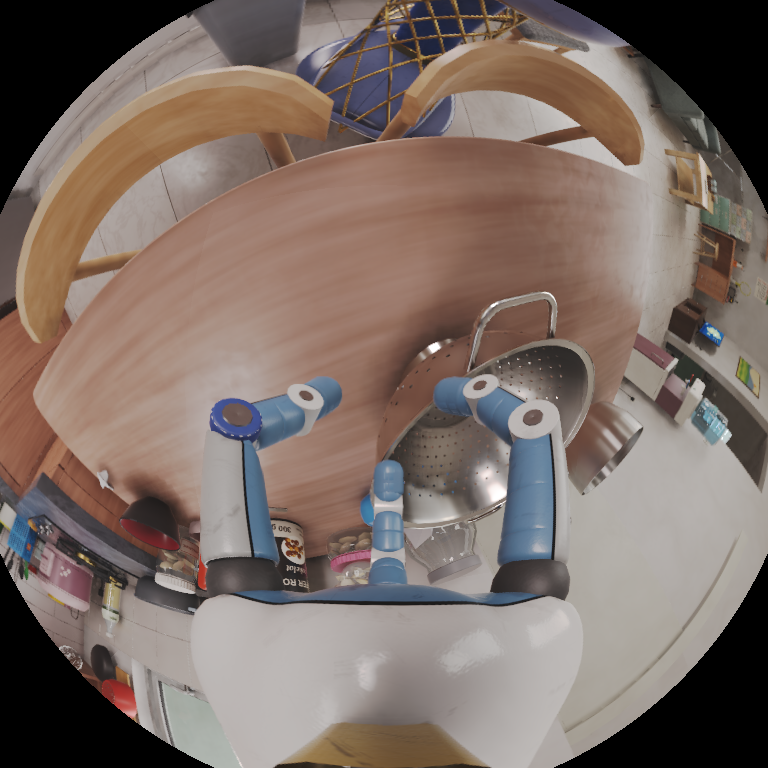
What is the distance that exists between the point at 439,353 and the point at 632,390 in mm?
2743

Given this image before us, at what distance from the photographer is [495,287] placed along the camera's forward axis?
24.2 cm

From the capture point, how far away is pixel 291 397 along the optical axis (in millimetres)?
95

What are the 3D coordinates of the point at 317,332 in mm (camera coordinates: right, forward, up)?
(-62, 226, 48)

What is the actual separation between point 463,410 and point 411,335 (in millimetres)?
157

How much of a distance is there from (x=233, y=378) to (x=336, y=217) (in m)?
0.182

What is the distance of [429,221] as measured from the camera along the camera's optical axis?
0.623ft

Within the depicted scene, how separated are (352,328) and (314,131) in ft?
0.647

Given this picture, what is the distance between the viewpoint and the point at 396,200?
17.4 cm

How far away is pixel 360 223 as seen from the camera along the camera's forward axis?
0.589ft

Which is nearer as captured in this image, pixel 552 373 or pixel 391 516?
pixel 391 516

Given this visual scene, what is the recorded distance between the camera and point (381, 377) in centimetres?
27.3

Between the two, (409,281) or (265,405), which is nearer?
(265,405)

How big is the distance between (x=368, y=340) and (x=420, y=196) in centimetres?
14.5

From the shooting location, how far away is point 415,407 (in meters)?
0.156

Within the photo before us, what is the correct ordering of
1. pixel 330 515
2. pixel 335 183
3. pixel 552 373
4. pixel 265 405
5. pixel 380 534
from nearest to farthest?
1. pixel 265 405
2. pixel 380 534
3. pixel 335 183
4. pixel 552 373
5. pixel 330 515

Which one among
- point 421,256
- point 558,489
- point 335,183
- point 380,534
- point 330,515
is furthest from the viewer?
point 330,515

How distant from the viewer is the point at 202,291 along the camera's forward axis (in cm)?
17.2

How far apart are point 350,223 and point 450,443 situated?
0.277 meters

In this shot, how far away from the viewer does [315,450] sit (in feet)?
1.022

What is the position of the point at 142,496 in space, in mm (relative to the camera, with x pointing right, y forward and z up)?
(-457, 287, -213)

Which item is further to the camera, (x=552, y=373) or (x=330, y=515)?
(x=330, y=515)

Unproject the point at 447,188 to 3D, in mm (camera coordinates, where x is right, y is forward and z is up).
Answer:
(57, 174, 174)
